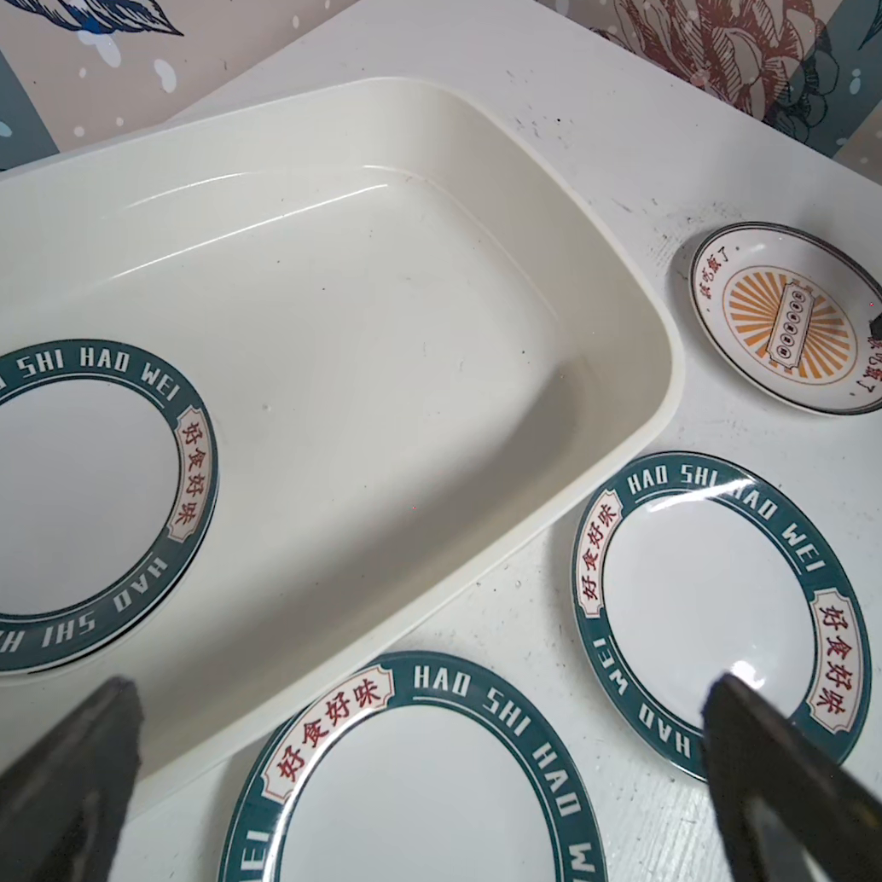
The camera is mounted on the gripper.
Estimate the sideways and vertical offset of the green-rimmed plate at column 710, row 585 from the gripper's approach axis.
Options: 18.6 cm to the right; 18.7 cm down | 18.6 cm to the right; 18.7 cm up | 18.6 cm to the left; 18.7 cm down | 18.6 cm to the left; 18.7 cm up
18.6 cm to the right; 18.7 cm down
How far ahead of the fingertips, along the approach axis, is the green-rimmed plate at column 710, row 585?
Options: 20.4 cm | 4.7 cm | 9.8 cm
20.4 cm
